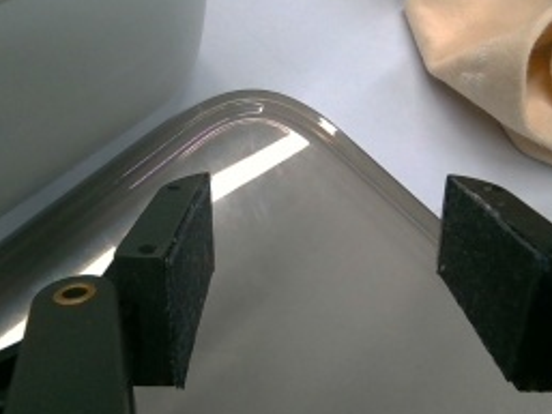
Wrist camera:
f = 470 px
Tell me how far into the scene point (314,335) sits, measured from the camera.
5.4 inches
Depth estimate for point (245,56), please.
6.9 inches
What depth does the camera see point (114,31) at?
4.2 inches
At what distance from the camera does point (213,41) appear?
6.9 inches
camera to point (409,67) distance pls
7.4 inches
